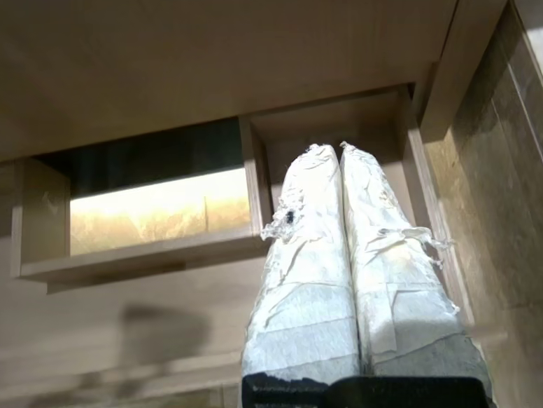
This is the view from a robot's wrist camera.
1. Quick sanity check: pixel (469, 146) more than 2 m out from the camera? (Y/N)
N.
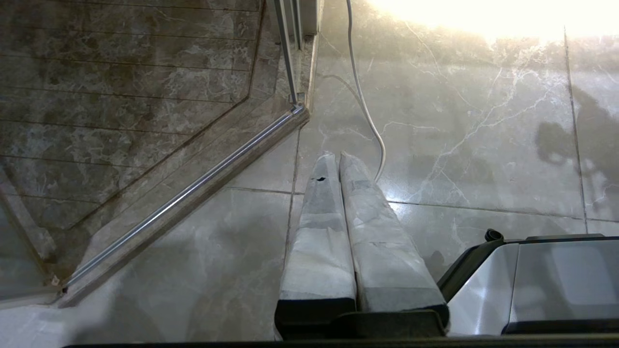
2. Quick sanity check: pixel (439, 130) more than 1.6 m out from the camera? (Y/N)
N.
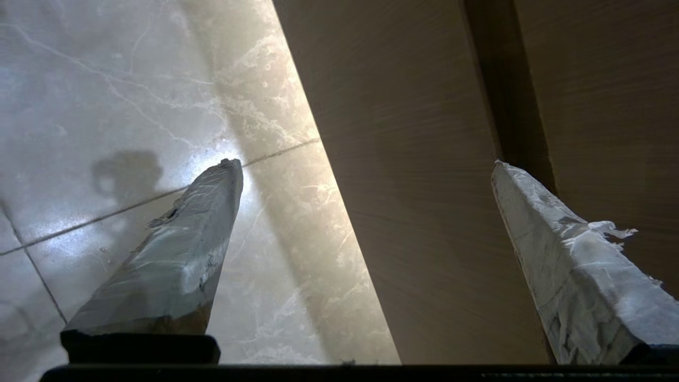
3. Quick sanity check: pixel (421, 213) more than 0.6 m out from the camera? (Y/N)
N.
